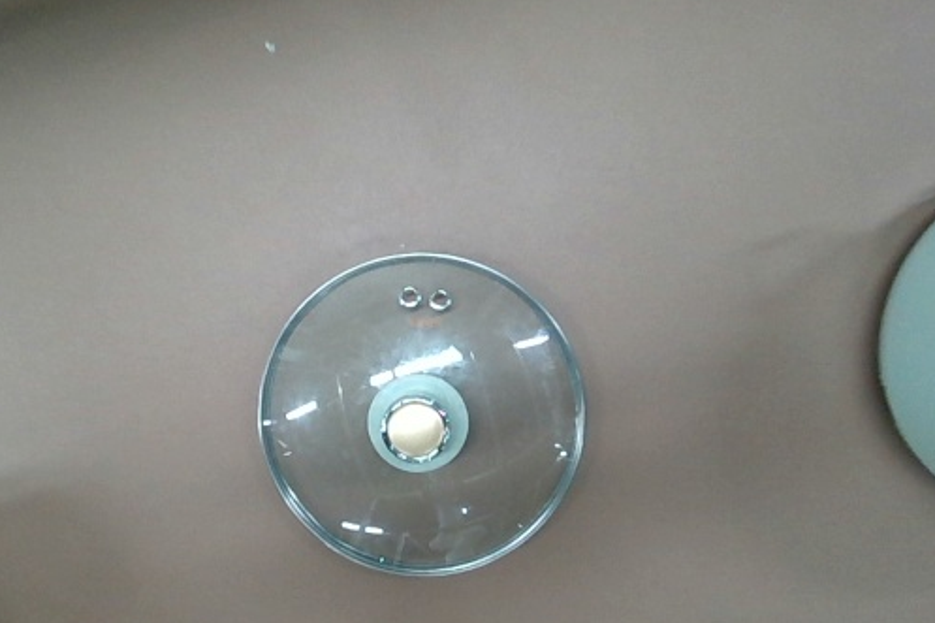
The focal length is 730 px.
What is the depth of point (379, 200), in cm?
52.9
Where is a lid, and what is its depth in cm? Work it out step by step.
Location: (424, 398)
Edge pixels: (260, 414), (582, 414)
Size in pixels = 582 − 260 = 322 px
True size ≈ 23.9 cm
Depth = focal length × true size / size in pixels = 730 × 23.9 / 322 = 54.2 cm
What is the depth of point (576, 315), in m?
0.527
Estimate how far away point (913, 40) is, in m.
0.490
